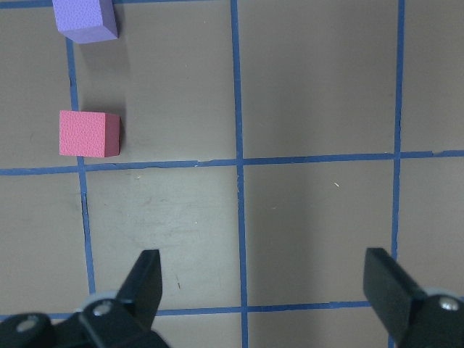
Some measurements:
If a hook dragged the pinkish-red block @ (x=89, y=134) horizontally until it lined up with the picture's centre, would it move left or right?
right
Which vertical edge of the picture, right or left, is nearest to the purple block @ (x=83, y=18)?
left
